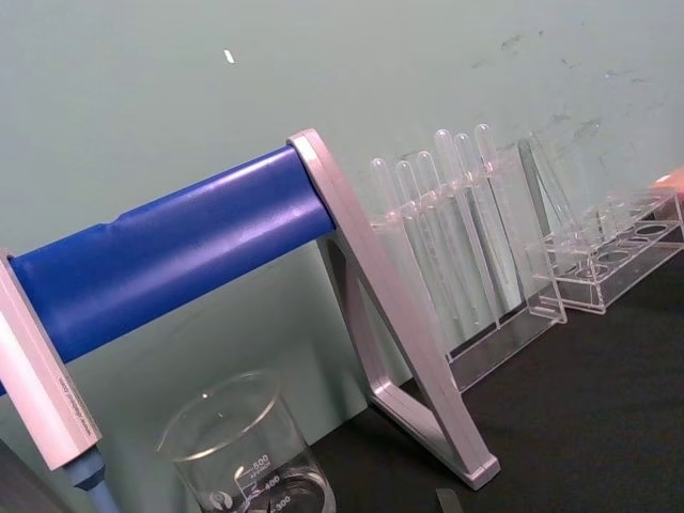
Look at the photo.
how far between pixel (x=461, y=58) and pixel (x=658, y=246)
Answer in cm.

It comes to 37.9 cm.

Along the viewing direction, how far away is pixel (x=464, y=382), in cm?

Approximately 48.7 cm.

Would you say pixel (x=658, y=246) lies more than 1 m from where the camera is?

no

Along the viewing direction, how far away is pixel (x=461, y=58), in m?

Its depth is about 0.547 m.

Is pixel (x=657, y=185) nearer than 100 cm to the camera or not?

yes

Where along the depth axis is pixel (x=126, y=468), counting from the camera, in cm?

42.1 cm or so.

